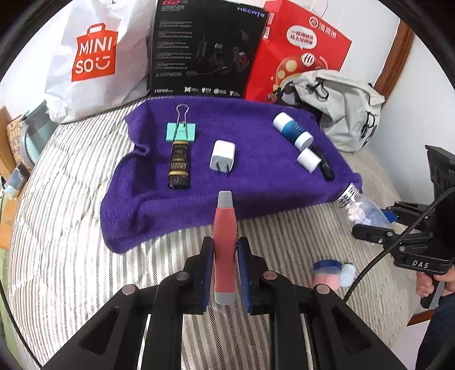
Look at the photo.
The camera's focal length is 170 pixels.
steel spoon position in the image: Steel spoon not visible
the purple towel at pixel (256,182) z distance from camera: 224mm
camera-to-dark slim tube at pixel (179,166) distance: 200mm
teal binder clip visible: Yes
